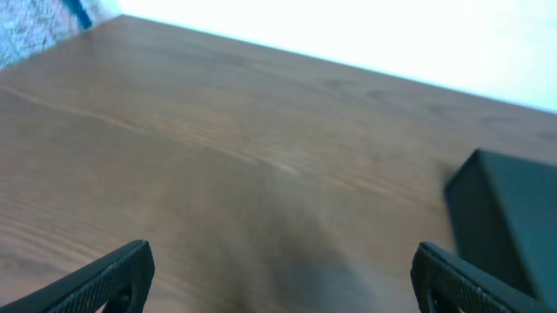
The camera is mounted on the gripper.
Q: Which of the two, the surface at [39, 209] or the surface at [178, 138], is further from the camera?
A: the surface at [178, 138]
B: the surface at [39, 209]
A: A
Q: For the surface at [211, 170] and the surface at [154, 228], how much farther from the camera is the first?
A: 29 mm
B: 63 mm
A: B
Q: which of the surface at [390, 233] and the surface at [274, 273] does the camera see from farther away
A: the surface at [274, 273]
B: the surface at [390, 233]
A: B
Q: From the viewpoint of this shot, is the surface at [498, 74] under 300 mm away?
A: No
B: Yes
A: A
